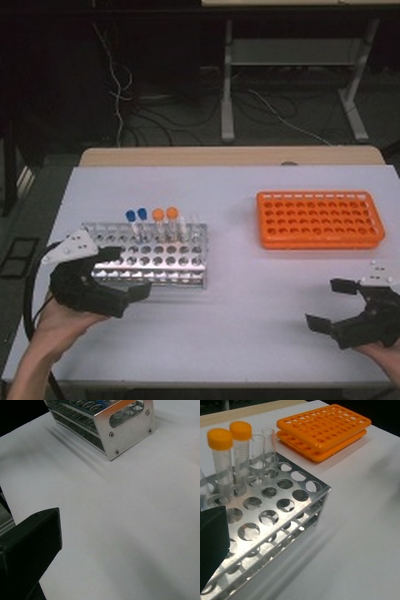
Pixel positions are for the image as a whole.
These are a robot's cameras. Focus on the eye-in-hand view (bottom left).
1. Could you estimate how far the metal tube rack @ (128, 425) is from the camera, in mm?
269
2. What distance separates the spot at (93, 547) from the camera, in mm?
202
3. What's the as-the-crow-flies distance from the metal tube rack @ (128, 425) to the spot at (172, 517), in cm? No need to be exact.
16
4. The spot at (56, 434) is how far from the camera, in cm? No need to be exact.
42
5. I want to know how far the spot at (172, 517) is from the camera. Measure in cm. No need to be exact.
19
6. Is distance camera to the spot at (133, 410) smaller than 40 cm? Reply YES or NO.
YES
